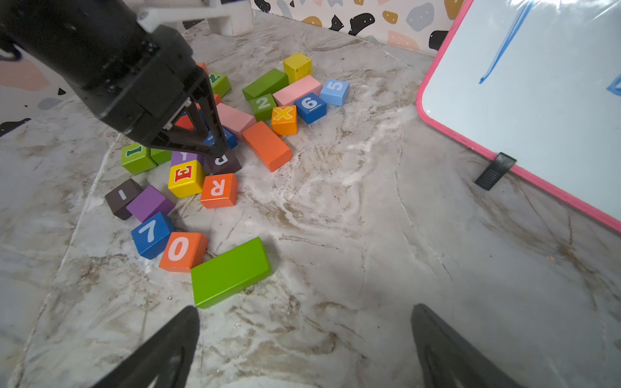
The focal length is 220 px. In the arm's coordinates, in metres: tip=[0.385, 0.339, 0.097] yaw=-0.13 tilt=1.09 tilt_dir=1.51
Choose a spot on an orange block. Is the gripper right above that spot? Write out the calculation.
Orange block: at (184, 253)
Going straight down, the gripper lands at: (319, 334)
Error right in the image: about -0.113 m
Error up in the image: about 0.053 m
Image right, in the arm's axes = (cos(yaw), sin(yaw)) = (cos(-0.13), sin(-0.13)) = (0.992, -0.130)
Image up, in the arm's axes = (-sin(yaw), cos(yaw)) = (0.130, 0.992)
Move = error right * image right + error up * image up = -0.113 * (0.992, -0.130) + 0.053 * (0.130, 0.992) = (-0.105, 0.067) m
Goal = tip + move = (0.385, 0.339) + (-0.105, 0.067) = (0.280, 0.406) m
Distance to move = sqrt((-0.105)^2 + 0.067^2) = 0.125 m
Lined up (within 0.02 m)? 0.125 >= 0.02, so no
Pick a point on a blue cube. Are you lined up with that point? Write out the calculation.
Blue cube: at (311, 105)
Going straight down, the gripper lands at: (319, 334)
Error right in the image: about -0.004 m
Error up in the image: about 0.220 m
Image right, in the arm's axes = (cos(yaw), sin(yaw)) = (cos(-0.13), sin(-0.13)) = (0.992, -0.130)
Image up, in the arm's axes = (-sin(yaw), cos(yaw)) = (0.130, 0.992)
Move = error right * image right + error up * image up = -0.004 * (0.992, -0.130) + 0.220 * (0.130, 0.992) = (0.025, 0.219) m
Goal = tip + move = (0.385, 0.339) + (0.025, 0.219) = (0.410, 0.558) m
Distance to move = sqrt(0.025^2 + 0.219^2) = 0.220 m
Lined up (within 0.02 m)? 0.220 >= 0.02, so no
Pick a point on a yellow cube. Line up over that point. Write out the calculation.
Yellow cube: at (298, 63)
Going straight down, the gripper lands at: (319, 334)
Error right in the image: about -0.019 m
Error up in the image: about 0.284 m
Image right, in the arm's axes = (cos(yaw), sin(yaw)) = (cos(-0.13), sin(-0.13)) = (0.992, -0.130)
Image up, in the arm's axes = (-sin(yaw), cos(yaw)) = (0.130, 0.992)
Move = error right * image right + error up * image up = -0.019 * (0.992, -0.130) + 0.284 * (0.130, 0.992) = (0.018, 0.284) m
Goal = tip + move = (0.385, 0.339) + (0.018, 0.284) = (0.403, 0.623) m
Distance to move = sqrt(0.018^2 + 0.284^2) = 0.285 m
Lined up before moving (within 0.02 m)? 0.285 >= 0.02, so no
